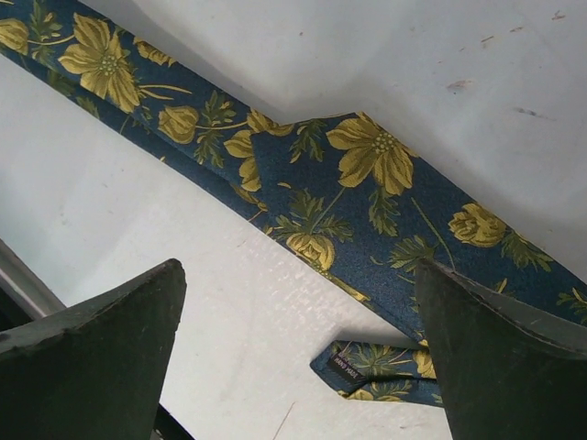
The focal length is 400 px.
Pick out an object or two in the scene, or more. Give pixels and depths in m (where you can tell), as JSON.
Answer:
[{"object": "tie", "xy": [348, 192]}, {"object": "label", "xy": [346, 368], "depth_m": 0.203}]

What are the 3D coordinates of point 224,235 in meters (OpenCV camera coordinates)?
(-0.037, 0.008, 0.212)

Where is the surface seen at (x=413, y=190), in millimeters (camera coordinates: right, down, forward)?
(52, -13, 170)

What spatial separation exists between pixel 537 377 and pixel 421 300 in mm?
69

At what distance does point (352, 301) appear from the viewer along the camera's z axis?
20.3cm

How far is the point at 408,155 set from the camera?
0.17 metres

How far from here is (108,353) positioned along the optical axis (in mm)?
93

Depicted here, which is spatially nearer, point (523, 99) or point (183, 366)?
point (523, 99)

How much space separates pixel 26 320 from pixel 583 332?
0.29 metres

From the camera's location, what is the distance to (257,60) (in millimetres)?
188

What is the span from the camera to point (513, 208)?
6.85 inches

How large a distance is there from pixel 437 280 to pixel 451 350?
0.071 feet

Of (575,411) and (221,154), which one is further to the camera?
(221,154)

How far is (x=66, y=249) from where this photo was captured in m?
0.24

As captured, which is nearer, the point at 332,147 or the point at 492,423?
the point at 492,423

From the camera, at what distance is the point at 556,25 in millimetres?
156

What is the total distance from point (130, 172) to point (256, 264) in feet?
0.28

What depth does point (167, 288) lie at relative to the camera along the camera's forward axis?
0.13 m
